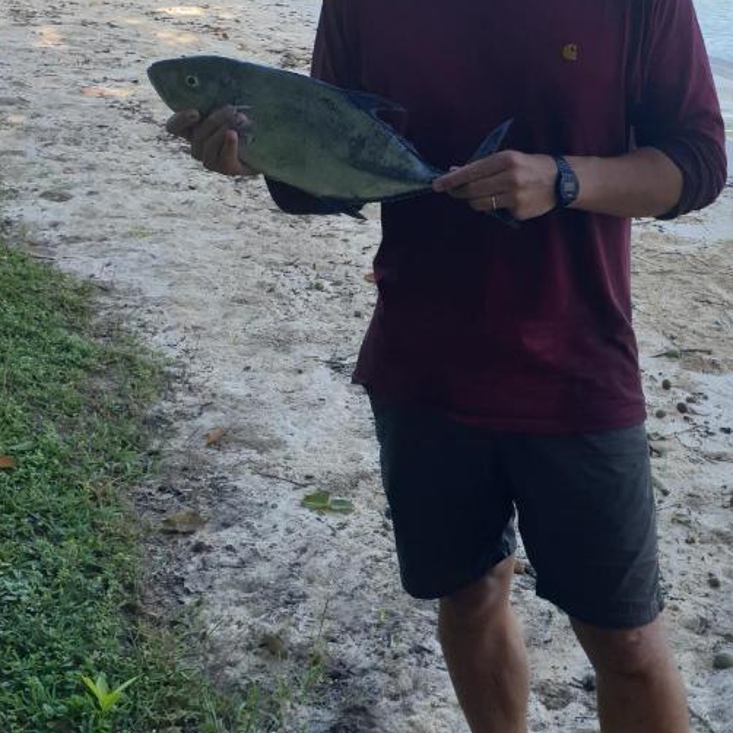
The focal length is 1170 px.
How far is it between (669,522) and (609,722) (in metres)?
1.82

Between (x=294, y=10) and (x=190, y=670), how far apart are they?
48.2ft

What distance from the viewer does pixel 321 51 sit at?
2173 mm

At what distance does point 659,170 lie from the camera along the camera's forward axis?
1.92 m

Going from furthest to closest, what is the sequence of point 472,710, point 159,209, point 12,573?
point 159,209 → point 12,573 → point 472,710

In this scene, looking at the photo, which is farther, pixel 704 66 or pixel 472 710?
pixel 472 710

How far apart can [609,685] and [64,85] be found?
8424mm

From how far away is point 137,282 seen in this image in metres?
5.65

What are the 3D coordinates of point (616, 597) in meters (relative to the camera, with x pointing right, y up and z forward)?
(0.43, -0.40, 2.02)

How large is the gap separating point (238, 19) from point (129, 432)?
11.6 meters

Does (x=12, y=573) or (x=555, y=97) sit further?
(x=12, y=573)

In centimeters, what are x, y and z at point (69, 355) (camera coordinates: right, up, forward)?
(-114, 5, 466)

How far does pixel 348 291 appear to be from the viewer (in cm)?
581

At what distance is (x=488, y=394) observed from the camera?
2.01m

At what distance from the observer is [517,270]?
1.99 m

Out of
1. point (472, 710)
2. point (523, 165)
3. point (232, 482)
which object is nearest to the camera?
point (523, 165)

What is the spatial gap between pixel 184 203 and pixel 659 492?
3774mm

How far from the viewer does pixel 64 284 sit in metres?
5.41

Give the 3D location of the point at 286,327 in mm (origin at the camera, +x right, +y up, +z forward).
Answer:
(-352, 176, 5318)

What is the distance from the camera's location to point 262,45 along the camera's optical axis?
42.0 ft

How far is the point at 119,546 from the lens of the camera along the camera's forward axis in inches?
138

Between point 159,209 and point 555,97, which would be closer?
point 555,97

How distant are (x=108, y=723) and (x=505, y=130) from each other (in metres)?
1.69
